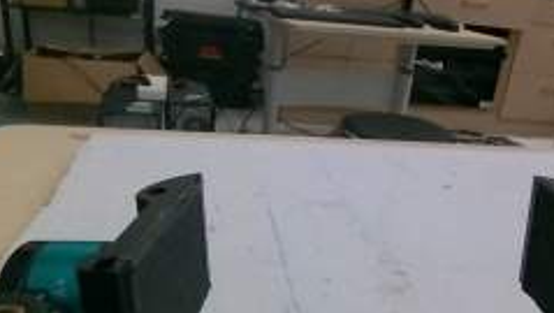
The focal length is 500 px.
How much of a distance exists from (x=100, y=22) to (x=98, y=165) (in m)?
2.89

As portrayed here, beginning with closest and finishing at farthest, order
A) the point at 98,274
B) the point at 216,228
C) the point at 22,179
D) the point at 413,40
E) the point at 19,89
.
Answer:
the point at 98,274 → the point at 216,228 → the point at 22,179 → the point at 413,40 → the point at 19,89

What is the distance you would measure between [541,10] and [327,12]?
4.995ft

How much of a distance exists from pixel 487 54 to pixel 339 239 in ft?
9.31

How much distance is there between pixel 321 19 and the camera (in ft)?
5.93

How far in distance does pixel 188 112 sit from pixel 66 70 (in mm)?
1004

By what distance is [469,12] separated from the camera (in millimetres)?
2616

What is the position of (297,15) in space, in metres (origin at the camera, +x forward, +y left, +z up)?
(1.807, -0.078, 0.497)

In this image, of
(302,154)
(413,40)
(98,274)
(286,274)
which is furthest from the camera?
(413,40)

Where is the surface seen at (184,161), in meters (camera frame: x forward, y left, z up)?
(0.415, 0.074, -0.004)

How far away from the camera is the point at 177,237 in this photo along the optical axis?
0.09 m

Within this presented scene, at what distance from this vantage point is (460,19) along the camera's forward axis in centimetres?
261.9

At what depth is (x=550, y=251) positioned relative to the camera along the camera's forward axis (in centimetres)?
9.9

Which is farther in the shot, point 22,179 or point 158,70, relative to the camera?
point 158,70

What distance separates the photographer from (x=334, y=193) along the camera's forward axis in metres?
0.38

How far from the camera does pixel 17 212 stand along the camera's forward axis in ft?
1.09

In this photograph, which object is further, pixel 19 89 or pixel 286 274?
pixel 19 89

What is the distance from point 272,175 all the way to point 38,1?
2.90 m

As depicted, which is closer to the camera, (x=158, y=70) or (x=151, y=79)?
(x=151, y=79)

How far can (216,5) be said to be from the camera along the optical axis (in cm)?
305.5

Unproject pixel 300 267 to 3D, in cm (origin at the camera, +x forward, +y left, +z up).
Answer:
(27.5, -1.3, -6.2)

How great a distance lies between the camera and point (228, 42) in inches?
103.01

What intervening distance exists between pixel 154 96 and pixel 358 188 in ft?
4.64
